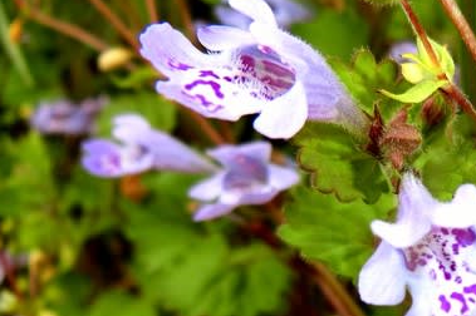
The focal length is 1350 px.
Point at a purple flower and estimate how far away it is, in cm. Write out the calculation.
Pixel: (249, 73)
Opposite edges: (141, 40), (359, 110)
Size in pixels = sqrt((359 - 141)^2 + (110 - 40)^2) = 229 px
Actual size: about 2.6 cm
Distance = focal length * actual size / size in pixels = 1350 * 2.6 / 229 = 15.3 cm
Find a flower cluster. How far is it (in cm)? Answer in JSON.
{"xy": [466, 291], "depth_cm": 14.7}
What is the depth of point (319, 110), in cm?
15.1
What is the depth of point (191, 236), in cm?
24.6
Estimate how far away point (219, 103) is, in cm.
15.0
